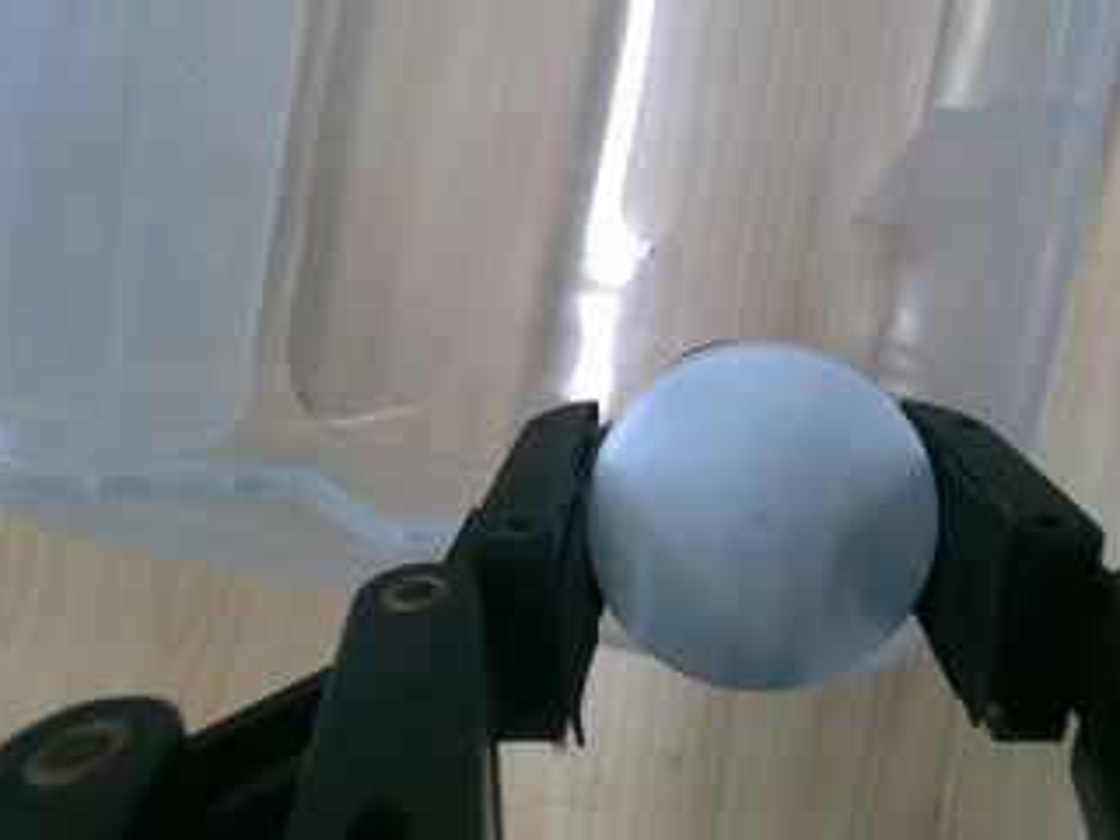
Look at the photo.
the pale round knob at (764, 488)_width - 4.0cm.
